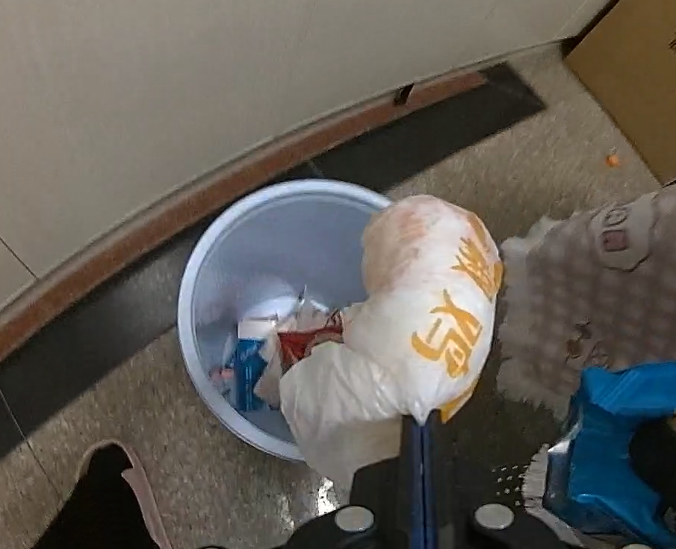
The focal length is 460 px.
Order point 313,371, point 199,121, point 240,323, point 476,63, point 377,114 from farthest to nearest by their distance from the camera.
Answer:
point 476,63 → point 377,114 → point 240,323 → point 199,121 → point 313,371

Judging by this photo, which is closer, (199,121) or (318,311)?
(199,121)

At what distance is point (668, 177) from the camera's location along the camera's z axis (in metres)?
0.941

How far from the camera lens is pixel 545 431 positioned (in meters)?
0.649

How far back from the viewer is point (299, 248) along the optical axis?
50.7cm

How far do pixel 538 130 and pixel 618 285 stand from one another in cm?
73.3

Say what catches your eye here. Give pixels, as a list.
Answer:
- light blue bin (210, 274)

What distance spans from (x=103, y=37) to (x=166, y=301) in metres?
0.386

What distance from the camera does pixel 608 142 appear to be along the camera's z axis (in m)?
0.959

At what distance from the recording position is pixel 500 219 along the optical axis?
783 millimetres

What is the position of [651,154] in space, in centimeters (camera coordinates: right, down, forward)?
(78.3, -33.1, 95.0)

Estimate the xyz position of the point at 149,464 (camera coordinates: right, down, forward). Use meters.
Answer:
(-0.254, 0.237, 0.528)

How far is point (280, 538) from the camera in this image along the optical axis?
52.7 cm

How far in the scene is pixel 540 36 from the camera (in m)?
0.862

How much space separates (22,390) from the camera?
1.700ft

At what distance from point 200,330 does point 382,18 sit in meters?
0.428

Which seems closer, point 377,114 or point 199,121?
point 199,121

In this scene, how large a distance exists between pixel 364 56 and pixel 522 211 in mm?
420
